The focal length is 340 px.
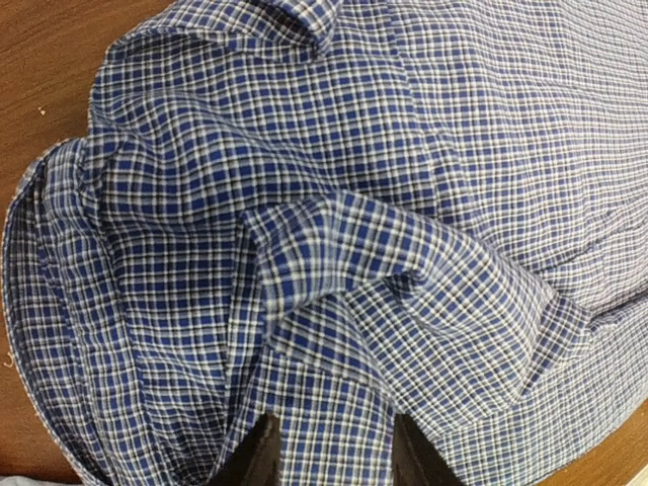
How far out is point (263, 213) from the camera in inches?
4.93

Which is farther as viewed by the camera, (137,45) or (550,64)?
(550,64)

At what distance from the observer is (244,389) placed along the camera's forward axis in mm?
134

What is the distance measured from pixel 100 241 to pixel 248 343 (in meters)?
0.074

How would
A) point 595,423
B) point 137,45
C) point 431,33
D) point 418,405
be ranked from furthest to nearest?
point 595,423 > point 418,405 > point 431,33 > point 137,45

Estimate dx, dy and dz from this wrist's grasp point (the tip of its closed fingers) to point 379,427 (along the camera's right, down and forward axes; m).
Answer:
(0.020, 0.025, 0.044)

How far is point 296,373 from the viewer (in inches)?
5.32

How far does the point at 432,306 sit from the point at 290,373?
0.067m

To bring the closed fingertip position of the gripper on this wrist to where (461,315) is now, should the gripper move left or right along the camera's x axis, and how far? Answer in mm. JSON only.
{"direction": "right", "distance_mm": 56}

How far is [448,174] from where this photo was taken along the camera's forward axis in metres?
0.145

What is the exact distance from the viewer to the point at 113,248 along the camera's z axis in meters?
0.117

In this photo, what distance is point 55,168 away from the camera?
0.097m

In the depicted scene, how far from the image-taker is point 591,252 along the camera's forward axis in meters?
0.175

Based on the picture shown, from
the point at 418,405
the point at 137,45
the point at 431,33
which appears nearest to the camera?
the point at 137,45

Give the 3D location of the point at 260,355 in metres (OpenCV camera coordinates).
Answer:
(-0.030, 0.043, 0.136)

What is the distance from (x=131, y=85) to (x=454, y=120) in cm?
14.5

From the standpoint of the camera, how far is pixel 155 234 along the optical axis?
0.399ft

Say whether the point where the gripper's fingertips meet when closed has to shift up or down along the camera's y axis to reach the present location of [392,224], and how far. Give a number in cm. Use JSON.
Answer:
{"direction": "up", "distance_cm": 6.4}

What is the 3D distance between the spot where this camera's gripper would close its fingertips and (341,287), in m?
0.060

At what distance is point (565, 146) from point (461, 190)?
86 mm

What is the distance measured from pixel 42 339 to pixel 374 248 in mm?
152

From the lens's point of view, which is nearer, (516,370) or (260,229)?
(260,229)

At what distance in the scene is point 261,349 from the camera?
13.6cm

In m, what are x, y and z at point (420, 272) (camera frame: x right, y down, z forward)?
(0.036, 0.008, 0.134)

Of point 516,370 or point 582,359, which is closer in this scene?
point 516,370

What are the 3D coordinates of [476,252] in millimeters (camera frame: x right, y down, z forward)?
(62, 0, 139)

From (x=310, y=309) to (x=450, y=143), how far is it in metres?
0.097
